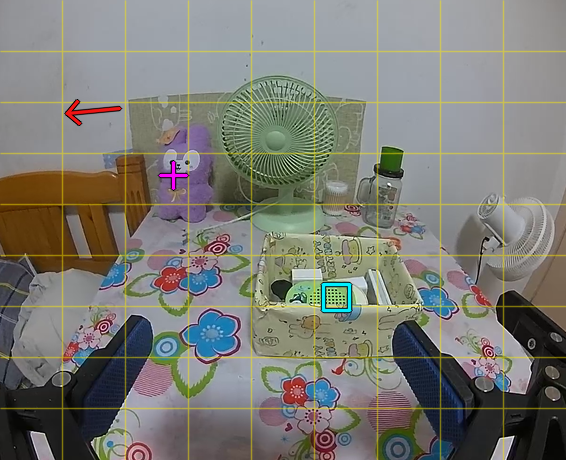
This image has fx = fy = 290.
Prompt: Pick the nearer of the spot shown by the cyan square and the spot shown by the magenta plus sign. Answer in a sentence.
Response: Measured from the camera, the closer of the spot shown by the cyan square and the spot shown by the magenta plus sign is the spot shown by the cyan square.

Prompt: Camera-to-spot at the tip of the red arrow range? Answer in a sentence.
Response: From the look of it, the spot at the tip of the red arrow is 57 cm from the camera.

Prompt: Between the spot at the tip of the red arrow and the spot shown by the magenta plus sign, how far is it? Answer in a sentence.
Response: The spot at the tip of the red arrow lies at a distance from the spot shown by the magenta plus sign of about 38 cm.

